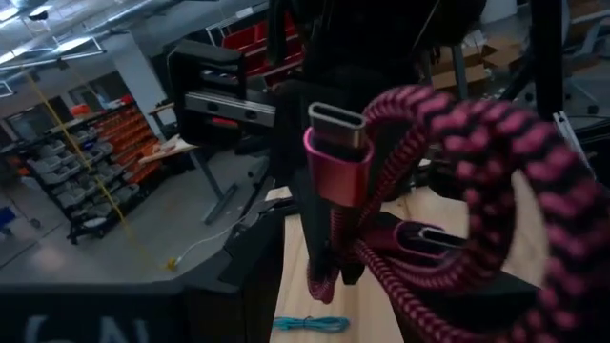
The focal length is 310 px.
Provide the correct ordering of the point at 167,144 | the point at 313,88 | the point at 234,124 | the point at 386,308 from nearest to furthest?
the point at 313,88
the point at 234,124
the point at 386,308
the point at 167,144

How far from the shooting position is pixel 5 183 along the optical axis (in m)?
3.71

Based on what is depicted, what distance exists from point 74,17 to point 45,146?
2050 mm

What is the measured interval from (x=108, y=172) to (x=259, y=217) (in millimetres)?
3895

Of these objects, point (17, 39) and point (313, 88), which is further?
point (17, 39)

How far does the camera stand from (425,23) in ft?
0.46

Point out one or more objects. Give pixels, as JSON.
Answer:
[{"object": "teal-blue cable", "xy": [310, 325]}]

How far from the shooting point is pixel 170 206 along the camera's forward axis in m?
3.67

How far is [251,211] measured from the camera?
2781 millimetres

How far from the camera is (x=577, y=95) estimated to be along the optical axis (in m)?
2.56

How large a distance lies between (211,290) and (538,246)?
2.038 feet

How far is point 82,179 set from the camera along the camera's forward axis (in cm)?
364.1

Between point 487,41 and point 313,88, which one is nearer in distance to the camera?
point 313,88

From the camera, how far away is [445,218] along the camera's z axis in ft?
2.13

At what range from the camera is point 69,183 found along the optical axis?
3516 millimetres

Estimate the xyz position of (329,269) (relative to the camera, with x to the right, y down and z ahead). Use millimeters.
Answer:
(8, 34, 109)

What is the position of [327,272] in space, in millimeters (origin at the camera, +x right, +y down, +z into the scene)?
(7, 35, 110)

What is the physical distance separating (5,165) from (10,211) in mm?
584
